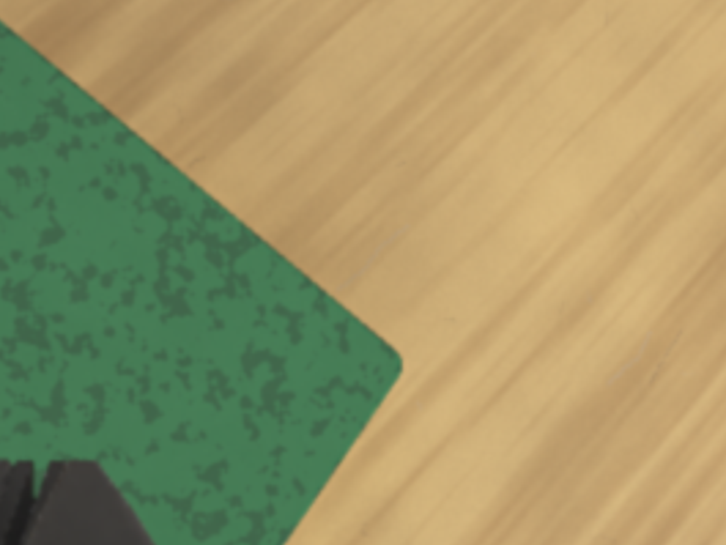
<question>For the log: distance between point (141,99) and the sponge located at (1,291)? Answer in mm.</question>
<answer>About 59 mm apart.</answer>
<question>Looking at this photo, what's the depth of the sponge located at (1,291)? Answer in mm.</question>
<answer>261 mm.</answer>
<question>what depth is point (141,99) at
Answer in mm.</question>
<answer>Roughly 305 mm from the viewpoint.</answer>
